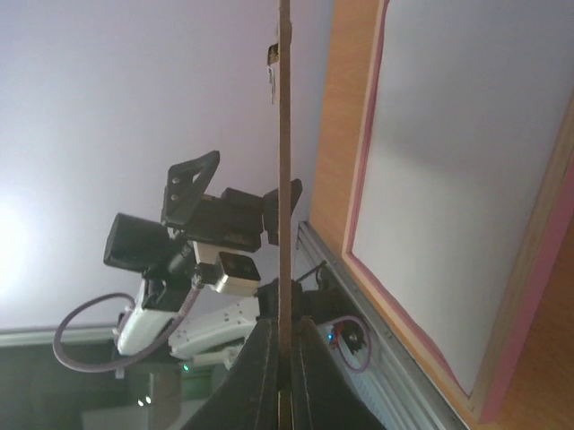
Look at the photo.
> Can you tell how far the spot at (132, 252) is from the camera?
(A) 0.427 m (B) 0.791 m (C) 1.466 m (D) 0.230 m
A
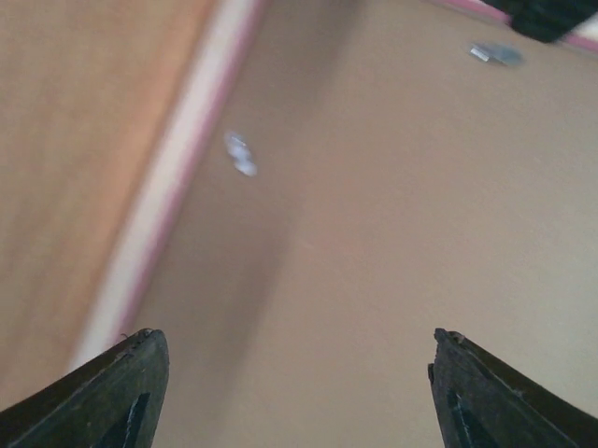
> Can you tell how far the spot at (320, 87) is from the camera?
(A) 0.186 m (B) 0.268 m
A
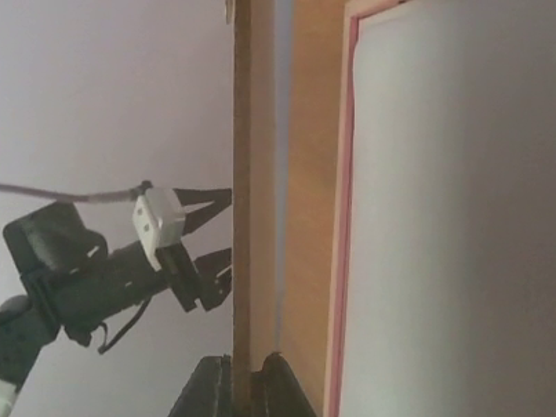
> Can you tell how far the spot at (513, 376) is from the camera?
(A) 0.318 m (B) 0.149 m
A
